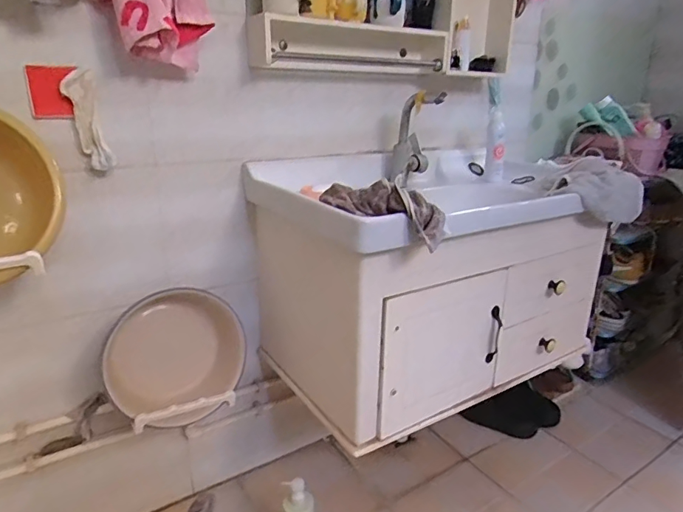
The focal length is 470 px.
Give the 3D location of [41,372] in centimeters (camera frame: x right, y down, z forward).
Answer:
(-62.9, 24.6, 99.5)

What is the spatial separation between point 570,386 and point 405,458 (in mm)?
705

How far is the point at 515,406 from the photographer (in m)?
1.573

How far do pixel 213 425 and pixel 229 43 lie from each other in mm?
938

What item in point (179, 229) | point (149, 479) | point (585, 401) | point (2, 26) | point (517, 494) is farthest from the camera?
point (585, 401)

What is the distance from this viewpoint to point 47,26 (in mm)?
821

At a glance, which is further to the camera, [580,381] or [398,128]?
[580,381]

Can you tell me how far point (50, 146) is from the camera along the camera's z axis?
0.876m

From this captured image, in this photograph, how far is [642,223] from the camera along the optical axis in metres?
1.727

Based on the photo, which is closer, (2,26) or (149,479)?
(2,26)

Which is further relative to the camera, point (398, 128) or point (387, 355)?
point (398, 128)

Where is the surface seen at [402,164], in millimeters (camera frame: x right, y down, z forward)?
(161, -243, 1259)

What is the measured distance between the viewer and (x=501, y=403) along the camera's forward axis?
5.163 feet

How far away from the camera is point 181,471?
4.046 ft

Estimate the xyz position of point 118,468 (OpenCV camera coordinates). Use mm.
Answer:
(-535, 509, 1136)

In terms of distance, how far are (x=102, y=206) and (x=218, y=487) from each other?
2.627ft

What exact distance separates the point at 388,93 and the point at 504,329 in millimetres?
638

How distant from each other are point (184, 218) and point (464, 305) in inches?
25.27

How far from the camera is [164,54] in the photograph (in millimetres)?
857

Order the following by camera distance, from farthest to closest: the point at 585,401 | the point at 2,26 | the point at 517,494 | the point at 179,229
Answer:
1. the point at 585,401
2. the point at 517,494
3. the point at 179,229
4. the point at 2,26

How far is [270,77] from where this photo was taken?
3.361 feet

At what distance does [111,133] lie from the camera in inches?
37.69

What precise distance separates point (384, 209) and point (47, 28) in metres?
0.663
